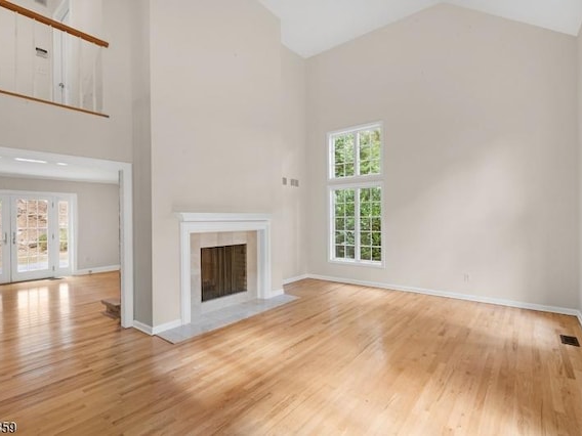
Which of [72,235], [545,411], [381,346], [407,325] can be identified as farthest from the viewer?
[72,235]

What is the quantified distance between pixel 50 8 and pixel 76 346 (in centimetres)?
650

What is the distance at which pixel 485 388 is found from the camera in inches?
96.2

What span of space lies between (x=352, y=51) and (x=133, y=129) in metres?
4.57

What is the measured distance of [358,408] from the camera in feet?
7.16

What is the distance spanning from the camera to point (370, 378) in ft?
8.54

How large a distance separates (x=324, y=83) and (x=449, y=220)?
3.79m

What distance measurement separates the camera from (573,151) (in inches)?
165

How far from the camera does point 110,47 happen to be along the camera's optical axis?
372 centimetres

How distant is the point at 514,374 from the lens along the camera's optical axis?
8.76 feet

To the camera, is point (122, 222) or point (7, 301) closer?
point (122, 222)

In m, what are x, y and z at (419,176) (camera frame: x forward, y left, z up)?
(5.39, -2.26, 0.73)

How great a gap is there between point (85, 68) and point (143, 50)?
1.29 metres

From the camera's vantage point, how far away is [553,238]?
4305 mm

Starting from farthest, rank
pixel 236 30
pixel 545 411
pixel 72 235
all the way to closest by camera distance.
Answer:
pixel 72 235
pixel 236 30
pixel 545 411

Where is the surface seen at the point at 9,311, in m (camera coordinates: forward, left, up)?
(4.56, 4.21, -1.40)

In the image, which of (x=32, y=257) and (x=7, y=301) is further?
(x=32, y=257)

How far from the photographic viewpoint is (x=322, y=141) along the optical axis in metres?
6.63

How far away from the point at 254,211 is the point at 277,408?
3152 millimetres

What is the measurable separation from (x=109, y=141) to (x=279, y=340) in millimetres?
3092

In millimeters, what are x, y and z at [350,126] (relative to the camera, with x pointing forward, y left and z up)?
(6199, -1213, 1855)

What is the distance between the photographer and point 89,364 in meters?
2.85

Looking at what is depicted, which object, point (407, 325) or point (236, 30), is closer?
point (407, 325)
